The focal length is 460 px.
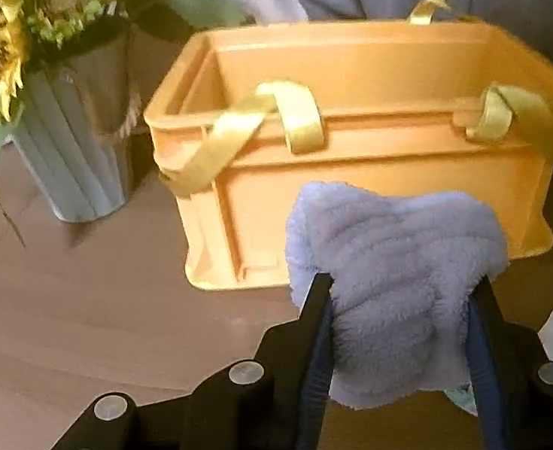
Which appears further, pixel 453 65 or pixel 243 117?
pixel 453 65

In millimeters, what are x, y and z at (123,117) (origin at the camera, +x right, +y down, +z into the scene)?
(-141, -90, 394)

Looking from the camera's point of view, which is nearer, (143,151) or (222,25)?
(222,25)

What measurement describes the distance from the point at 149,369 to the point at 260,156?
0.163 metres

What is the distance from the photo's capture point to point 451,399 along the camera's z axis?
247 mm

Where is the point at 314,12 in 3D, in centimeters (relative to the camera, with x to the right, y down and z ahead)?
(3.6, -24.6, 50.0)

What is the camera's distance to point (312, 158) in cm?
26.7

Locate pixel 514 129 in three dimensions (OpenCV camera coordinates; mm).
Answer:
(143, -57, 249)

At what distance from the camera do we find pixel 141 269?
377 millimetres

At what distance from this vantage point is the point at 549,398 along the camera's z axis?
2.57 inches

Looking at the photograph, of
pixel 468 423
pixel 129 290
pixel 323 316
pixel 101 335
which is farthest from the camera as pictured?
pixel 129 290

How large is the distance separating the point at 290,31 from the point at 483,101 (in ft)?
0.690

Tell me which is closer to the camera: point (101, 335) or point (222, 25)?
point (101, 335)

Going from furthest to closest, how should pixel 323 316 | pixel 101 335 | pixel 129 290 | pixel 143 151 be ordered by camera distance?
1. pixel 143 151
2. pixel 129 290
3. pixel 101 335
4. pixel 323 316

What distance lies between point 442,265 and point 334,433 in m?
0.183

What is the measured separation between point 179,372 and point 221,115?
0.168m

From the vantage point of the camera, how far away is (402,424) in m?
0.249

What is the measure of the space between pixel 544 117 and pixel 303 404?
233 mm

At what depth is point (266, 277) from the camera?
33.5 centimetres

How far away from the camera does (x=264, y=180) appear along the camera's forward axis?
0.949 ft

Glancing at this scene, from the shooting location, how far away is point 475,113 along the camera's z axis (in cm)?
24.4

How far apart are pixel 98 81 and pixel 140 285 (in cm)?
16.5

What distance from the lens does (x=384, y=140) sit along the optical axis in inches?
10.39
